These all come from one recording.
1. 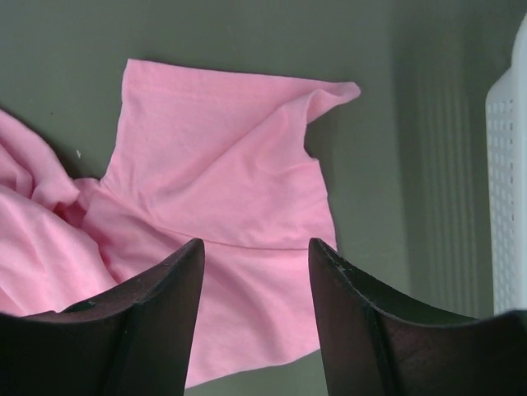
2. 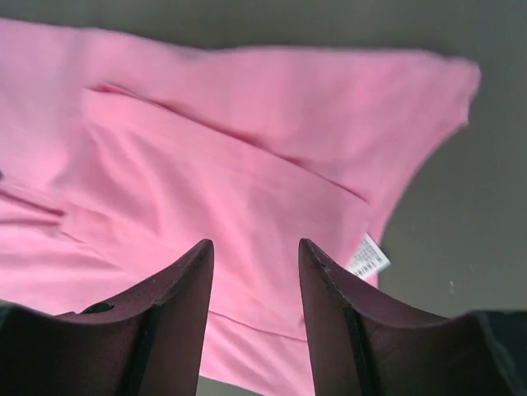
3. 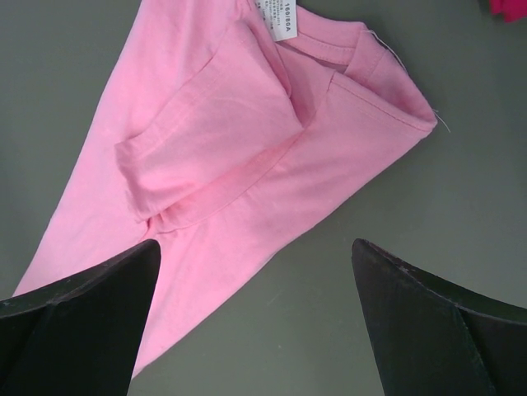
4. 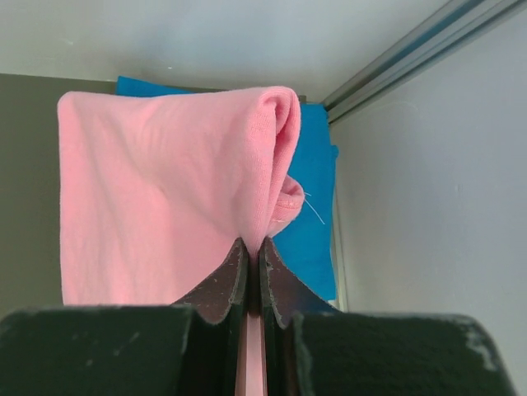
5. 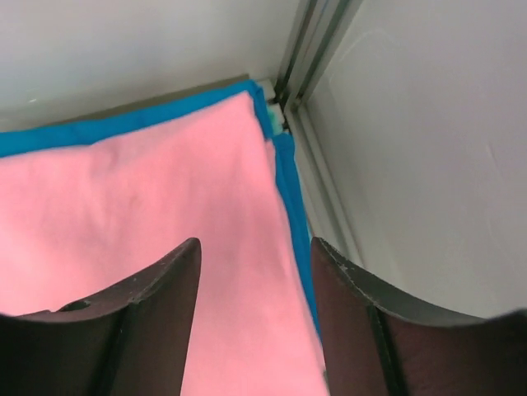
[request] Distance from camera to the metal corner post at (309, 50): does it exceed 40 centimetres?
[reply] no
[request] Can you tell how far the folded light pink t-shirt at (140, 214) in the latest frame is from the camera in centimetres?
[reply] 22.4 centimetres
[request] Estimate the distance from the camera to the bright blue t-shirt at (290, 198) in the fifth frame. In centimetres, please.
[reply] 24.4 centimetres
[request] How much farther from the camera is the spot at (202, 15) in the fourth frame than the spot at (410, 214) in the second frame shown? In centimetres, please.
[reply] 7.0 centimetres
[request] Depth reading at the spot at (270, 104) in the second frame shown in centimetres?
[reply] 17.7 centimetres
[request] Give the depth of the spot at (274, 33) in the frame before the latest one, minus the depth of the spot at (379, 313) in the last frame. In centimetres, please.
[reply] 22.5 centimetres
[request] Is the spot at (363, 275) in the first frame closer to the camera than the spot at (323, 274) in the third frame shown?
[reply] yes
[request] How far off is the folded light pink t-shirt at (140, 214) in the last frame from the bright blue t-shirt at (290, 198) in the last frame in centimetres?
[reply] 10.8 centimetres
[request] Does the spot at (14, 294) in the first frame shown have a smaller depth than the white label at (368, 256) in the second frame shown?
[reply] no
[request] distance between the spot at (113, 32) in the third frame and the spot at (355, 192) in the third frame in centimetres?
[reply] 26.8 centimetres
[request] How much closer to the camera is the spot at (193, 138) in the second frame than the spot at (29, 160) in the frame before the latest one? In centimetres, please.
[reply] 12.3 centimetres
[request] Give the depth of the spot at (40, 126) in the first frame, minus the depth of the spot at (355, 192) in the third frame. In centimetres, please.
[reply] 4.8 centimetres
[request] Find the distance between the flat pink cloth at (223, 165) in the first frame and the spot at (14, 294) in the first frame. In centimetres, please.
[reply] 20.0 centimetres
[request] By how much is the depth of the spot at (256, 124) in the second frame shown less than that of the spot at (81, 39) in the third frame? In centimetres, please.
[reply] 14.0 centimetres
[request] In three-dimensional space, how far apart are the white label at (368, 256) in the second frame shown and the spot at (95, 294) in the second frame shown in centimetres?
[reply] 21.2 centimetres
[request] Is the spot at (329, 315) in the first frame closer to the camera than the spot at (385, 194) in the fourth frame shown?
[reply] yes
